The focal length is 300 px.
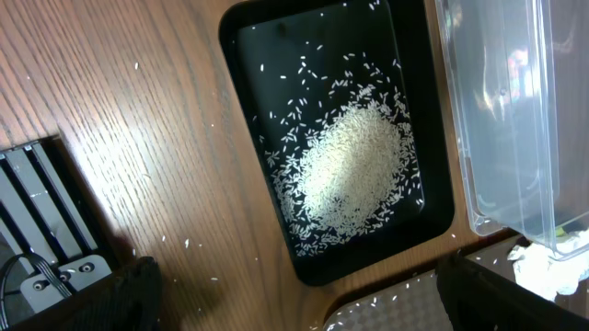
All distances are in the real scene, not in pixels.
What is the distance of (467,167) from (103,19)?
40.6 cm

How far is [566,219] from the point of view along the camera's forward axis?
0.335 m

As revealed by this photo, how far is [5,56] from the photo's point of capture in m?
0.239

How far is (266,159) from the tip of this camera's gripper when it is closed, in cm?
21.4

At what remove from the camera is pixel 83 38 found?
0.249 metres

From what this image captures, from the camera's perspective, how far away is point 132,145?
0.901ft

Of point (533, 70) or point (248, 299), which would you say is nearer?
point (533, 70)

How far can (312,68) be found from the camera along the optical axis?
295mm

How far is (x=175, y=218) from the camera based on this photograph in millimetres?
298

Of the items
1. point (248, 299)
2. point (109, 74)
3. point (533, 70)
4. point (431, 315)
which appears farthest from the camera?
point (431, 315)

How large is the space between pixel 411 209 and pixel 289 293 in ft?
0.577

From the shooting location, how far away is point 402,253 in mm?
370

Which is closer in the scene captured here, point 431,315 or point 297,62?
point 297,62

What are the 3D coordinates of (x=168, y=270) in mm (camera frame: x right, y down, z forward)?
(-133, 108, 307)

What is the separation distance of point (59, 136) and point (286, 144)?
203mm

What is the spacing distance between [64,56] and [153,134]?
0.303ft

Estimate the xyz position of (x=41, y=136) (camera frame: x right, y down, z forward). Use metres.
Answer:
(-0.221, -0.026, 0.256)

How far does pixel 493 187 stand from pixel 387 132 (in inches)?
5.37

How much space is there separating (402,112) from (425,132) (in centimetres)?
3.3

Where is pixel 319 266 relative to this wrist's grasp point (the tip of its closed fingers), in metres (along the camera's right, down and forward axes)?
(0.027, 0.080, 0.245)

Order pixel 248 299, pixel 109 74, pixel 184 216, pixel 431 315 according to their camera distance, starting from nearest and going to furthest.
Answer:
pixel 109 74 → pixel 184 216 → pixel 248 299 → pixel 431 315

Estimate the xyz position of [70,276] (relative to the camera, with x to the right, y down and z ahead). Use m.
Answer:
(-0.197, 0.096, 0.257)

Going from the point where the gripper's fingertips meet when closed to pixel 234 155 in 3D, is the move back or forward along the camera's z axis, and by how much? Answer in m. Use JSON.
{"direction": "forward", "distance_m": 0.203}

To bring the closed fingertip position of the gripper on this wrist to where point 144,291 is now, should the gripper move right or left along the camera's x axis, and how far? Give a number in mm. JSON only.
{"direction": "left", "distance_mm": 43}

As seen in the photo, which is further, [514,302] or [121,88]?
[121,88]

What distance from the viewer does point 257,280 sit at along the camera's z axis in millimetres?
333

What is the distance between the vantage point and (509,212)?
325 mm
